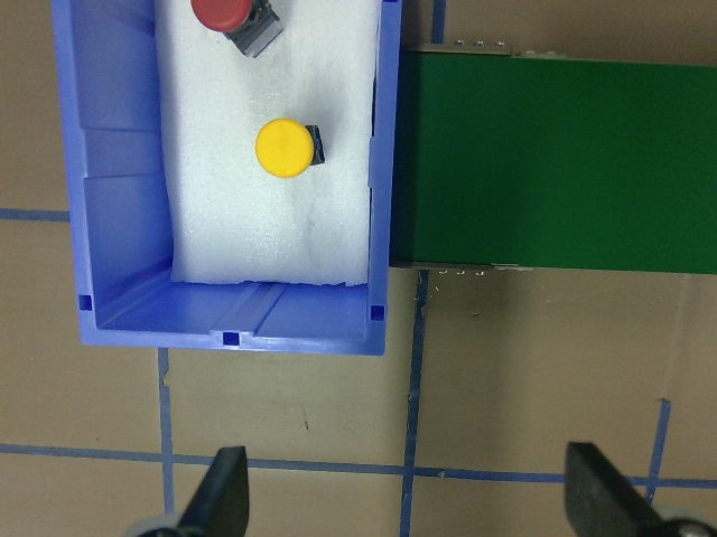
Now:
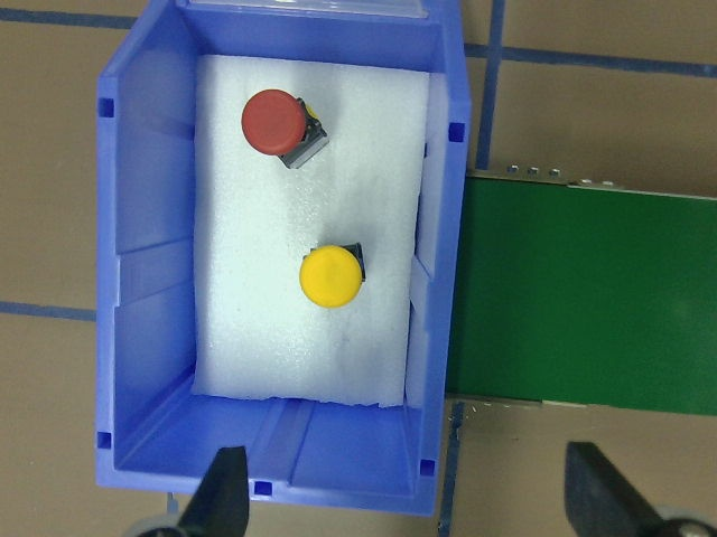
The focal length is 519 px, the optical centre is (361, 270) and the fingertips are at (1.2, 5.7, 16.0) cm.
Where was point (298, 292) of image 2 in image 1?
[261, 176]
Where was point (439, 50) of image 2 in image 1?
out of view
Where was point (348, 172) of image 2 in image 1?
[305, 59]
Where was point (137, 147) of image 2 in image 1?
[94, 27]
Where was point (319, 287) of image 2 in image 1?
[273, 156]
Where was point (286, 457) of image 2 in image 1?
[254, 317]
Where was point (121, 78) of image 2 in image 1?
out of view
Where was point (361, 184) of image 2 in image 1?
[317, 70]
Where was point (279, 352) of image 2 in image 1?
[249, 238]
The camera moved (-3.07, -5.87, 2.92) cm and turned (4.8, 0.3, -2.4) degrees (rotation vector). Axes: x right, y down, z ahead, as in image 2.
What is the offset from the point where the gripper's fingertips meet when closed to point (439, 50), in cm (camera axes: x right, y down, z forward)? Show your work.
In image 1: out of view, so can't triangulate
Depth: about 32.8 cm
Right of the camera = (x - centre x) * depth / focal length = (439 - 361) * 32.8 / 519 = 4.9 cm
Down from the camera = (y - centre y) * depth / focal length = (50 - 270) * 32.8 / 519 = -13.9 cm
Offset = (right, down, depth) - fingertips = (4.9, -13.9, 32.8) - (1.2, 5.7, 16.0) = (3.7, -19.6, 16.8) cm
Would the fingertips close on that exact spot? no
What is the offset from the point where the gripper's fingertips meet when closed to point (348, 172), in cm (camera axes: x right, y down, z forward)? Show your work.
In image 1: (305, 59)
Lens distortion: small
Corrected for the turn = (305, 59) rotated by (-4.8, -0.3, 2.4) degrees = (312, 106)
Disparity in y = 106 - 172 = -66 px
Pixels from centre = 106 - 270 = -164 px
Depth = (focal length * move down - pixels from centre * move ahead) / disparity = (519 * (-5.87) - (-164) * 2.92) / (-66) = (-3046.53 - (-478.88)) / (-66) = -2567.65 / (-66) = 38.9 cm
Right of the camera = (x - centre x) * depth / focal length = (348 - 361) * 38.9 / 519 = -1.0 cm
Down from the camera = (y - centre y) * depth / focal length = (172 - 270) * 38.9 / 519 = -7.3 cm
Offset = (right, down, depth) - fingertips = (-1.0, -7.3, 38.9) - (1.2, 5.7, 16.0) = (-2.2, -13.0, 22.9) cm
Would the fingertips close on that exact spot? no
